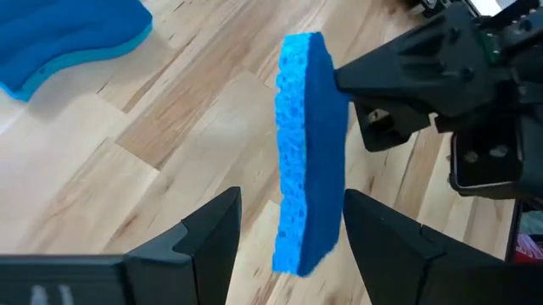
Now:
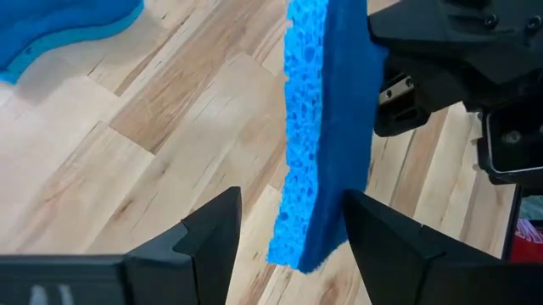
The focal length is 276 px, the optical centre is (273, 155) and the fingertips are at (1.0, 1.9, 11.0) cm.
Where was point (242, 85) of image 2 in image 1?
[245, 102]
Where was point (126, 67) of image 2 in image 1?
[134, 85]
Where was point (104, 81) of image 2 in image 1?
[112, 99]
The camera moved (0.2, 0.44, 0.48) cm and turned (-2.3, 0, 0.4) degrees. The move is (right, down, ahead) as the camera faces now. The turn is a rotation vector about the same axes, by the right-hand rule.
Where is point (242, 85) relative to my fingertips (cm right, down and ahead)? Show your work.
Same point in image 1: (245, 102)
Lens distortion: small
With the camera's turn undone = (245, 102) rotated by (2.3, 0, -0.4) degrees = (244, 91)
Disparity in y = 91 - 85 = 6 px, too small to triangulate
Depth by eye ≈ 24.2 cm
Right of the camera = (x - centre x) * depth / focal length = (242 - 273) * 24.2 / 276 = -2.7 cm
Down from the camera = (y - centre y) * depth / focal length = (85 - 155) * 24.2 / 276 = -6.1 cm
From the fingertips = (right, down, depth) - fingertips = (-2.7, -6.1, 24.2) - (1.0, 1.9, 11.0) = (-3.7, -8.0, 13.2) cm
Is that point where the fingertips would close? no
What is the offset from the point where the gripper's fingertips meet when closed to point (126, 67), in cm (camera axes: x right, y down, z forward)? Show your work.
Same point in image 1: (134, 85)
Lens distortion: small
With the camera's turn undone = (134, 85) rotated by (2.3, 0, -0.4) degrees = (132, 74)
Disparity in y = 74 - 67 = 7 px, too small to triangulate
Depth by eye ≈ 20.3 cm
Right of the camera = (x - centre x) * depth / focal length = (126 - 273) * 20.3 / 276 = -10.8 cm
Down from the camera = (y - centre y) * depth / focal length = (67 - 155) * 20.3 / 276 = -6.5 cm
From the fingertips = (right, down, depth) - fingertips = (-10.8, -6.5, 20.3) - (1.0, 1.9, 11.0) = (-11.8, -8.4, 9.3) cm
Is that point where the fingertips would close? no
